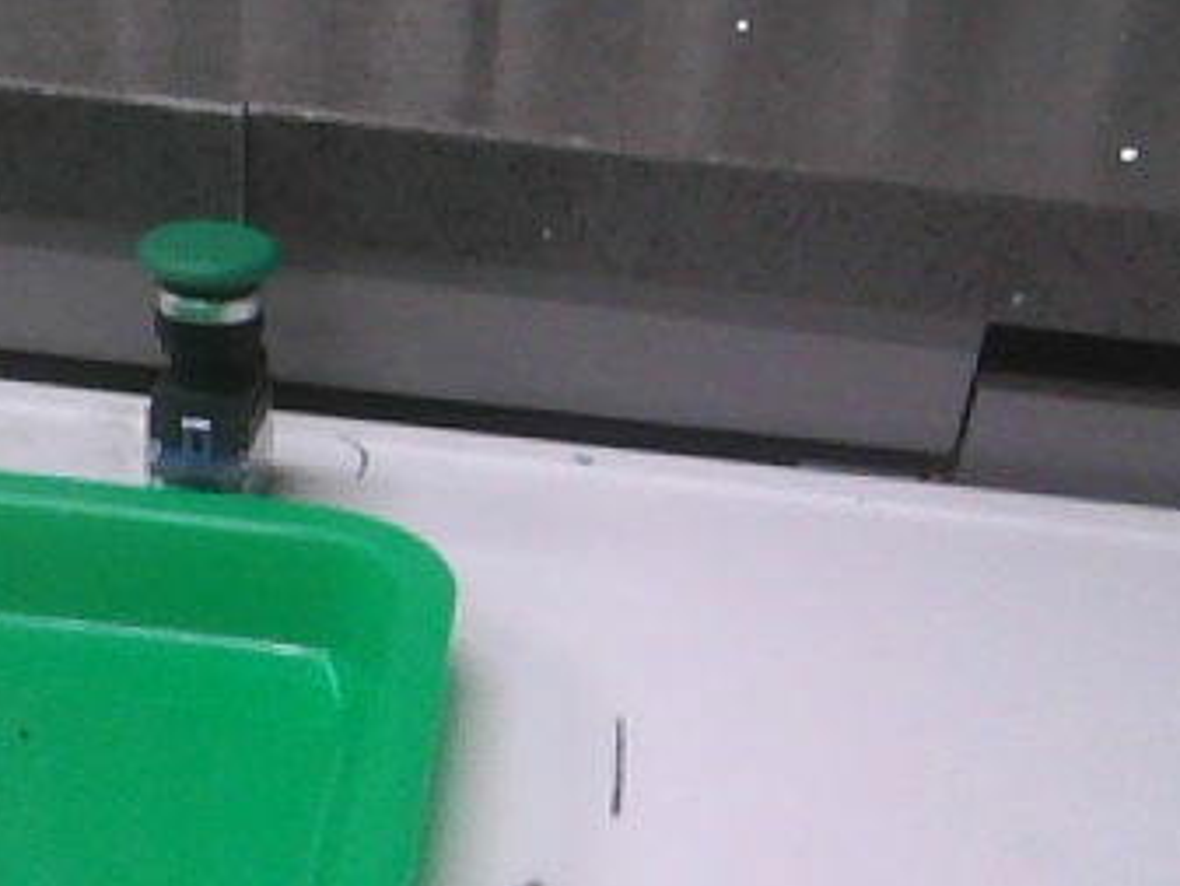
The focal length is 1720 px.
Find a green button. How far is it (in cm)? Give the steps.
Pixel: (201, 257)
Edges: (141, 259), (278, 259)
Span in the image = 278 - 141 = 137 px
Actual span ~ 3.6 cm
Distance from the camera = focal length * actual span / span in the image = 1720 * 3.6 / 137 = 45.2 cm
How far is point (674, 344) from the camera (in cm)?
53.6
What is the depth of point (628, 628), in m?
0.458
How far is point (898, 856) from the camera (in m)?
0.385
